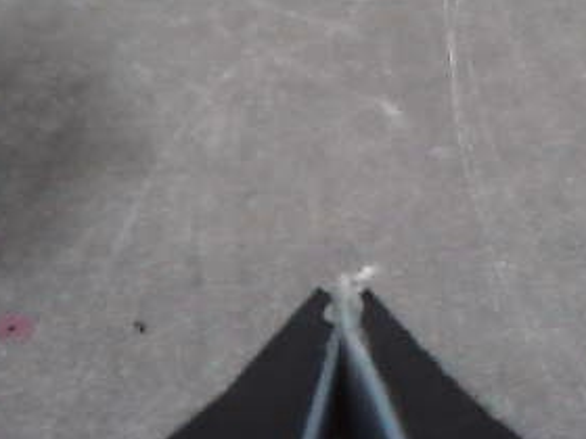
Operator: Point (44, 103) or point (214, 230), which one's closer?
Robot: point (214, 230)
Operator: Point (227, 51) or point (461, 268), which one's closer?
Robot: point (461, 268)
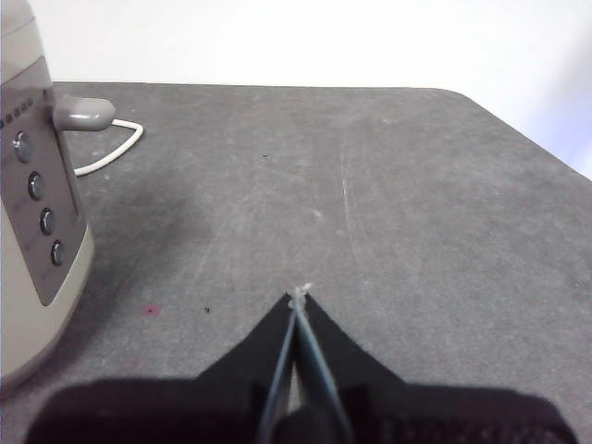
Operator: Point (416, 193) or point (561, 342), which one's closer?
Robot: point (561, 342)
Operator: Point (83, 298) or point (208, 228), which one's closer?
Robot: point (83, 298)
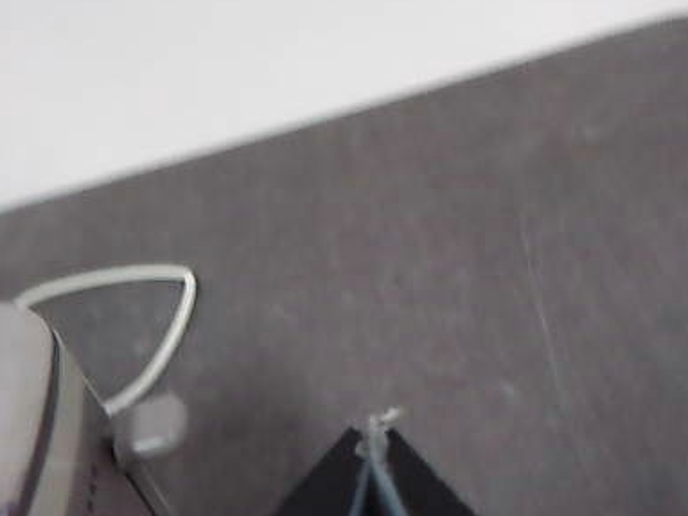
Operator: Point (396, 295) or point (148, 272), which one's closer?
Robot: point (396, 295)
